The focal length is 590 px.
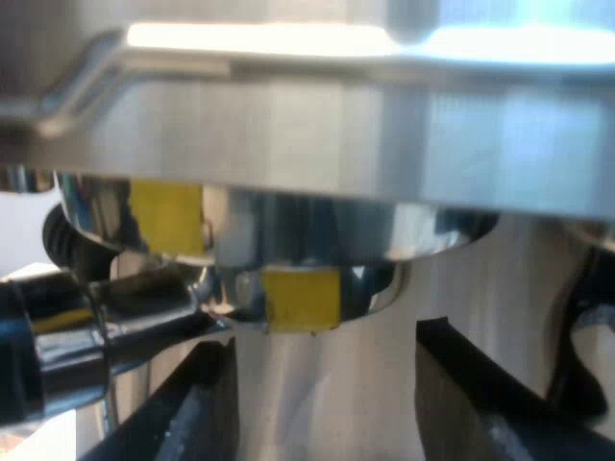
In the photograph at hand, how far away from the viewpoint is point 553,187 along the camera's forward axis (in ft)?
0.207

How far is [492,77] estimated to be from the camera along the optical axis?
0.200 feet

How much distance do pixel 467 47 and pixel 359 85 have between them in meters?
0.012

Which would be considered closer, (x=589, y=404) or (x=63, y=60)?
(x=63, y=60)

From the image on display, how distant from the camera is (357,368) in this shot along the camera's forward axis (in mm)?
200

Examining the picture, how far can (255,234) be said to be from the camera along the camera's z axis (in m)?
0.094

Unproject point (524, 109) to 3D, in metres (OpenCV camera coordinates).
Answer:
(0.022, -0.014, 0.061)

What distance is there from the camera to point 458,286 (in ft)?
0.602

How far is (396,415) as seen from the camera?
0.659 ft

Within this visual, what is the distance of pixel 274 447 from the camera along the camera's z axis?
21.8cm

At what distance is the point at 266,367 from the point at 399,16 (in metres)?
0.162

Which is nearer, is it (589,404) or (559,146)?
(559,146)

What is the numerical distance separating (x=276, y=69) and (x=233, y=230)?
0.035m

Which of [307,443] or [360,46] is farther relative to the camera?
[307,443]

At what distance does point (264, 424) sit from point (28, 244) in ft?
2.654

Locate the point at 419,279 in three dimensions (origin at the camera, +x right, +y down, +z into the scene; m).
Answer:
(0.033, 0.012, 0.186)

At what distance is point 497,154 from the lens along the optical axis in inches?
2.50

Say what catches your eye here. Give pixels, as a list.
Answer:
- yellow marker (300, 300)
- round metal ring (375, 283)
- glossy dark bar (125, 322)
